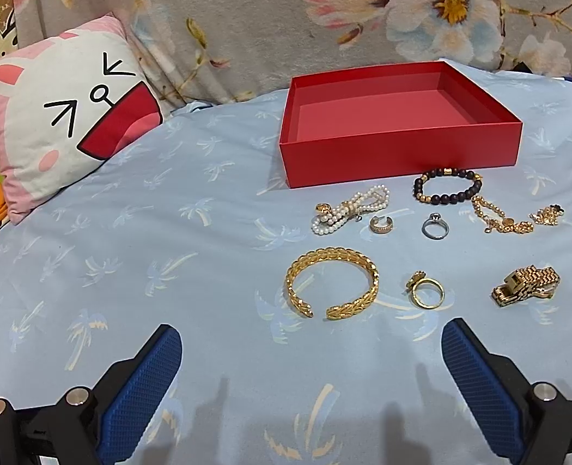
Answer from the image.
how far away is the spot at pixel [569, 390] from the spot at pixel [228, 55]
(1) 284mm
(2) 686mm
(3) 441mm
(2)
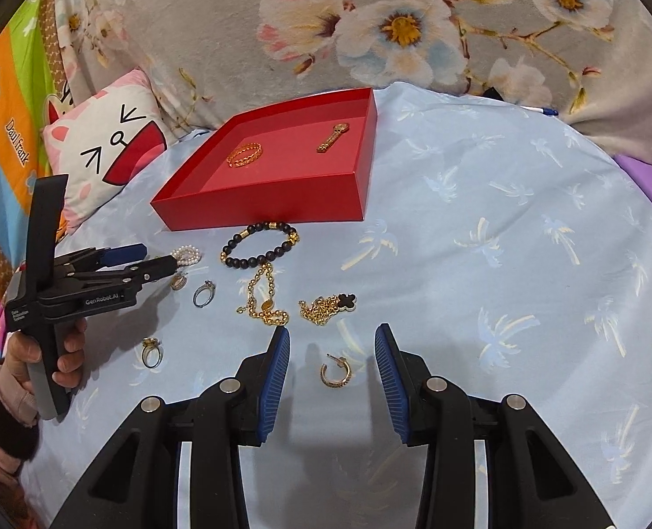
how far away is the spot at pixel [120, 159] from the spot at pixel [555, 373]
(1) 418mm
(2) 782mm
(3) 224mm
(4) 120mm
(2)
